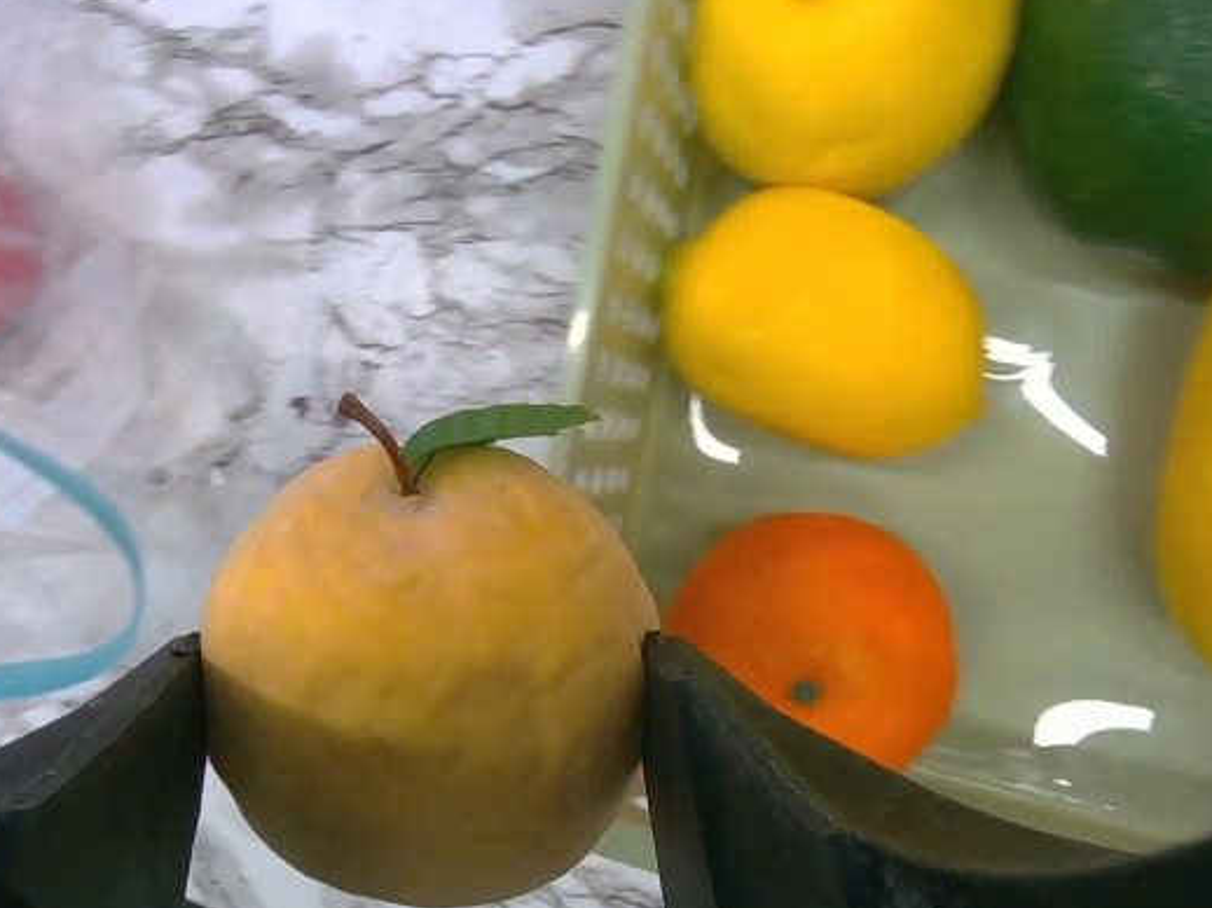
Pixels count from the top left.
<question>Scrolling through this picture from its lower end, which of the big yellow fruit at <838, 80> or the lemon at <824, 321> do you come across first?</question>
<answer>the lemon</answer>
<question>After a vertical flip (top swapped with bottom), which half of the image would the orange at <817, 607> be in, left or right?</question>
<answer>right</answer>
<question>If objects were handed over in order from the top of the image to the bottom, which of the lemon or the big yellow fruit at <838, 80> would be handed over last?</question>
<answer>the lemon</answer>
<question>Suppose the planner flips the frame vertically. Which side, left or right, holds the lemon?</question>
<answer>right</answer>
